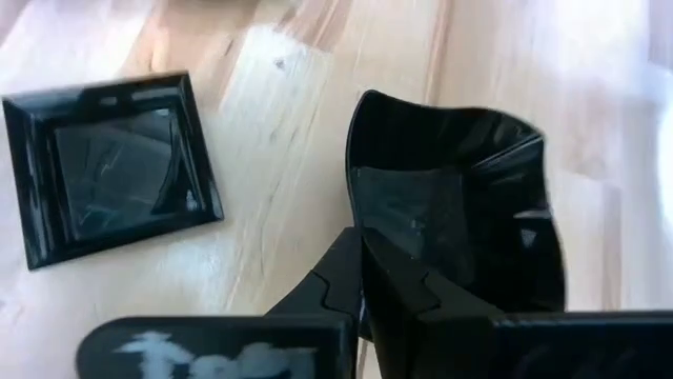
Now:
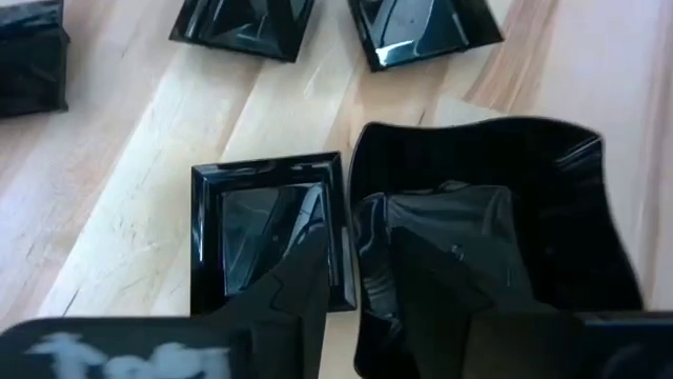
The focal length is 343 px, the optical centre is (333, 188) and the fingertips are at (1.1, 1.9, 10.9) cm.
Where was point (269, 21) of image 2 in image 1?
out of view
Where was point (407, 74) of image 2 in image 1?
[218, 3]
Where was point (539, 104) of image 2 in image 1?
[345, 39]
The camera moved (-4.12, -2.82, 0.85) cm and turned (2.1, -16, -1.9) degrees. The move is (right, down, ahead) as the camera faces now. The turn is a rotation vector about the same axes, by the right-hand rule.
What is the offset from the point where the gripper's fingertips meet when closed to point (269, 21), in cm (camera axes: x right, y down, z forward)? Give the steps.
In image 1: out of view, so can't triangulate
Depth ≈ 16.5 cm
Right of the camera = (x − centre x) × depth / focal length = (269 − 333) × 16.5 / 343 = -3.1 cm
Down from the camera = (y − centre y) × depth / focal length = (21 − 188) × 16.5 / 343 = -8.0 cm
From the fingertips = (right, down, depth) − fingertips = (-3.1, -8.0, 16.5) − (1.1, 1.9, 10.9) = (-4.2, -9.9, 5.6) cm
Between the fingers? no
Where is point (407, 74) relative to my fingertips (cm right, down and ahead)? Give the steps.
In image 1: (218, 3)
Lens distortion: small
Without the rotation = (218, 3) rotated by (-2.1, 16, 1.9) degrees = (324, 25)
Disparity in x = 324 − 407 = -83 px
Pixels from centre = 324 − 333 = -9 px
Depth = (focal length × move right − pixels from centre × move ahead) / disparity = (343 × (-4.12) − (-9) × 0.85) / (-83) = (-1413.16 − (-7.65)) / (-83) = -1405.51 / (-83) = 16.9 cm
Right of the camera = (x − centre x) × depth / focal length = (407 − 333) × 16.9 / 343 = 3.6 cm
Down from the camera = (y − centre y) × depth / focal length = (74 − 188) × 16.9 / 343 = -5.6 cm
From the fingertips = (right, down, depth) − fingertips = (3.6, -5.6, 16.9) − (1.1, 1.9, 10.9) = (2.5, -7.5, 6.0) cm
Between the fingers? no
